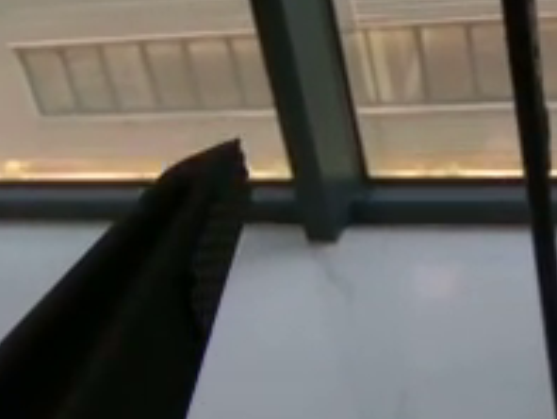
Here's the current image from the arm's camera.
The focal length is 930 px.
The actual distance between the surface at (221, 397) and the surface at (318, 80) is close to 0.59 m.
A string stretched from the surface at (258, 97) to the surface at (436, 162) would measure 0.37 m.
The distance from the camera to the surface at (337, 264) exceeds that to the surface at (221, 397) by 0.26 m.
